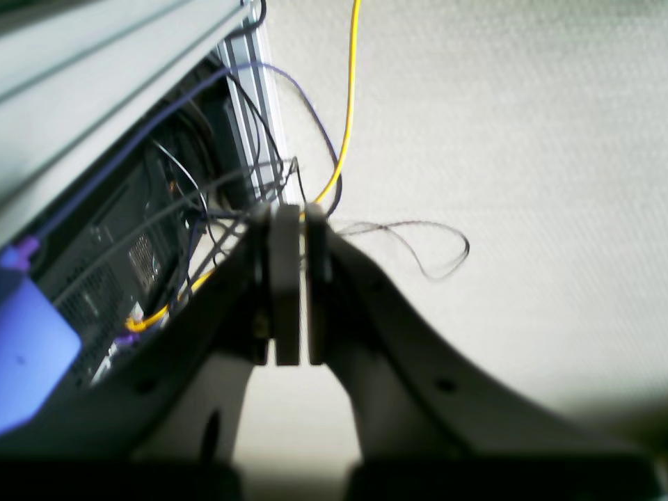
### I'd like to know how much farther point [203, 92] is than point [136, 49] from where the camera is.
32.4cm

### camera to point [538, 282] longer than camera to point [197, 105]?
yes

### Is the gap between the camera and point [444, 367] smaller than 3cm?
no

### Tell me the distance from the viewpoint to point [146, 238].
55.8cm

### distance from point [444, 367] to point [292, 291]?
4.3cm

